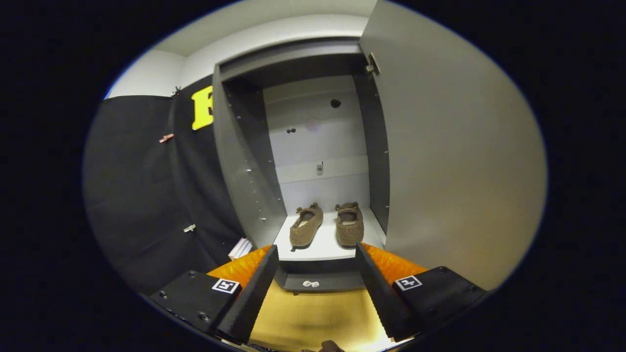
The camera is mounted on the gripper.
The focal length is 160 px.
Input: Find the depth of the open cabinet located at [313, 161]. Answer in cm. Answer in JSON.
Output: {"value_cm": 58.7}
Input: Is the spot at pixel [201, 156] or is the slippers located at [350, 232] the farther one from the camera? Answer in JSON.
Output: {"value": "spot at pixel [201, 156]"}
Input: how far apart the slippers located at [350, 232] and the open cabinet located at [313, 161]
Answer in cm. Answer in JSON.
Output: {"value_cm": 32.2}
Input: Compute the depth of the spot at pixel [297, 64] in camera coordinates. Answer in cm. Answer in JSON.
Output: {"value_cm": 29.3}
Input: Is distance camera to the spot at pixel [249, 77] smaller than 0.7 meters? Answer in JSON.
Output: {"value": true}
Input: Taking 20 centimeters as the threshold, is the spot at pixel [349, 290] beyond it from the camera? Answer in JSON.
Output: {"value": true}
